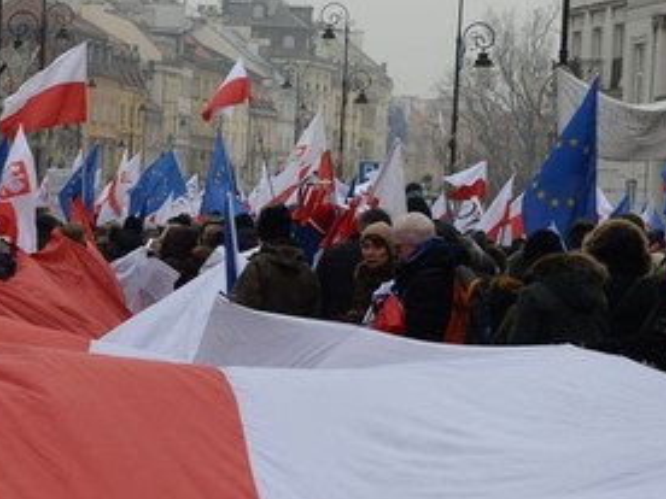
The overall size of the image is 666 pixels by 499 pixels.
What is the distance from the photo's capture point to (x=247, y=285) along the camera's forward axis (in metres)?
13.8

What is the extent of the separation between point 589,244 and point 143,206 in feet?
71.7

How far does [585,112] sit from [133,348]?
5090 mm

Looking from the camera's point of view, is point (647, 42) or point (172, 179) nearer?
point (172, 179)

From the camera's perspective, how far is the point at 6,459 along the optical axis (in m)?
7.14

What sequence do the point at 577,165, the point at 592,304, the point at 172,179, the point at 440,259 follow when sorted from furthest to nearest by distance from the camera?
the point at 172,179 > the point at 577,165 > the point at 440,259 > the point at 592,304

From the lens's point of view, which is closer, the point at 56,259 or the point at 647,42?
the point at 56,259

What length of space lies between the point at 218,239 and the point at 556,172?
14.0 feet

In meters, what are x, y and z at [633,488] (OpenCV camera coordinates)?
(0.63, 0.50, 5.22)

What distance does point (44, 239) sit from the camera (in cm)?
2329

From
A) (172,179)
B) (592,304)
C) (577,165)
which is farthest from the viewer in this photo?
(172,179)

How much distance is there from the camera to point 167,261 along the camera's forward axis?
63.0 feet

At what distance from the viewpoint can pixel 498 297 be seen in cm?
1242

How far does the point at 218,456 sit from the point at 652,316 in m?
3.86

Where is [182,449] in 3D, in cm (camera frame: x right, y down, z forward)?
(-44, 58, 718)

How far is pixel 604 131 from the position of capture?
20497mm

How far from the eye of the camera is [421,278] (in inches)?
495

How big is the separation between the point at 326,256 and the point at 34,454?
8.71m

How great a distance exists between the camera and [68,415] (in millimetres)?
7384

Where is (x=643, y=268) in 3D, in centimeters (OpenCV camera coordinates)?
(143, 9, 1152)

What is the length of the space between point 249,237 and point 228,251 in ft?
19.1

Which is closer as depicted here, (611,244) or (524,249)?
(611,244)

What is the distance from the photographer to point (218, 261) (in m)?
16.9
